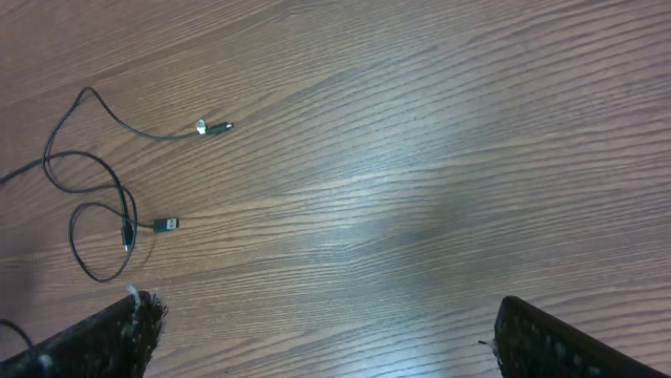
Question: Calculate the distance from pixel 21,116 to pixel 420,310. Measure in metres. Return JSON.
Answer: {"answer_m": 0.594}

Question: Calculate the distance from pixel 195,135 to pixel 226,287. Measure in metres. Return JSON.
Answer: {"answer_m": 0.191}

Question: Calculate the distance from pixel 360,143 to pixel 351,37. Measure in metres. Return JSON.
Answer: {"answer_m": 0.120}

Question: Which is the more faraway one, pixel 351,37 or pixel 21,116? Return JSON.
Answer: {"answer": "pixel 21,116"}

